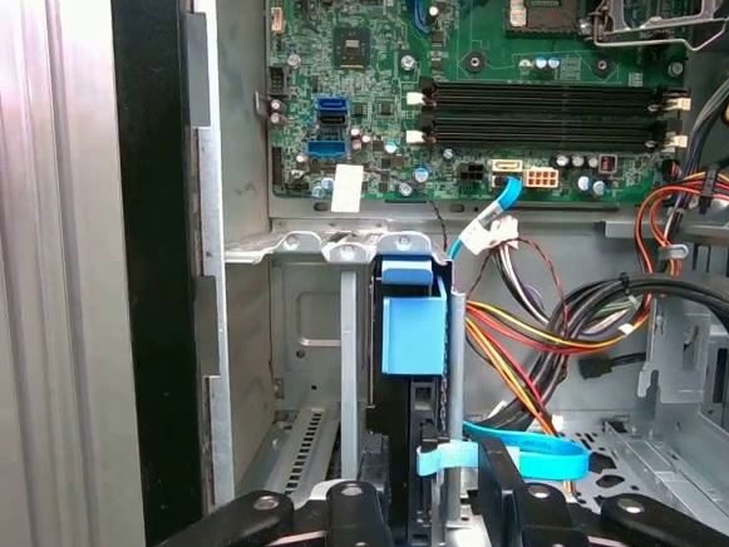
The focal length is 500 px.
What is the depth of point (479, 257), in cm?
31.3
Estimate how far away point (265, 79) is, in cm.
28.2
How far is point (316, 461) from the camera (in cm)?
25.0
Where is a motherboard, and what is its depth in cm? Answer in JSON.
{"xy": [456, 78], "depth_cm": 28.7}
